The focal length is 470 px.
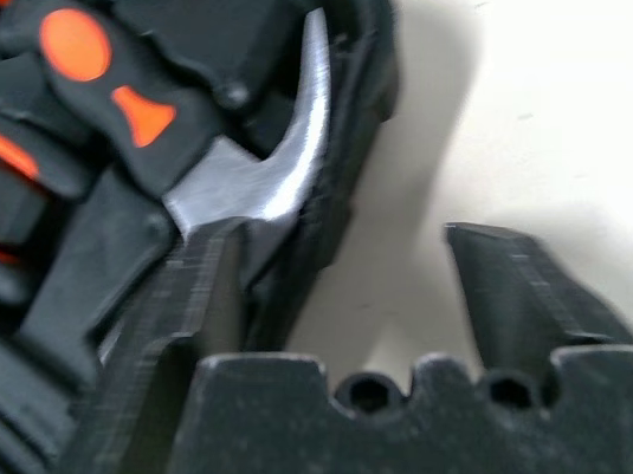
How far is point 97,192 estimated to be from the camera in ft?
0.423

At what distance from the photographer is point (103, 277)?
124mm

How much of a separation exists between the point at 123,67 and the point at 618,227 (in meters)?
0.131

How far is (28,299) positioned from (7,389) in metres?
0.024

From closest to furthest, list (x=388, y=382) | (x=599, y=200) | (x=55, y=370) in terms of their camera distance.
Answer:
(x=388, y=382), (x=599, y=200), (x=55, y=370)

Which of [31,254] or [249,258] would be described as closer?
[249,258]

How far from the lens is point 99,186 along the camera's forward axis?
12.9cm

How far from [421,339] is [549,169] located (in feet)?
0.160

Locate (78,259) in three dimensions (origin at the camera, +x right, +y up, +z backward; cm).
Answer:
(-6.5, -0.6, -12.9)

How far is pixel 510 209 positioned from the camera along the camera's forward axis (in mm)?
108

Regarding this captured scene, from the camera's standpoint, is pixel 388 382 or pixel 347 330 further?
pixel 347 330

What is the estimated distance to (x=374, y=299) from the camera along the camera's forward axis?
11.6 cm

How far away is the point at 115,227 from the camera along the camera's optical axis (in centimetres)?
12.5

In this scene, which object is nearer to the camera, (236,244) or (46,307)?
(236,244)

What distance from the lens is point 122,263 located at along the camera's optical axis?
12.3cm

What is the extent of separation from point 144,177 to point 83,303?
38 mm

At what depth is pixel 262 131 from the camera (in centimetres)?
12.7

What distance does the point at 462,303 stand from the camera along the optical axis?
0.109 m

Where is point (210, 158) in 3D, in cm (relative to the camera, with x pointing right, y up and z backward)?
(-2.7, 2.0, -11.8)

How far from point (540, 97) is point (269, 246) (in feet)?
0.243

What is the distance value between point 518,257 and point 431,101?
0.053 m

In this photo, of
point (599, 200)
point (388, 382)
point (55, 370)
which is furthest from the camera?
point (55, 370)

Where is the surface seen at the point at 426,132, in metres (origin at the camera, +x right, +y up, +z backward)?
(0.028, 0.027, -0.119)
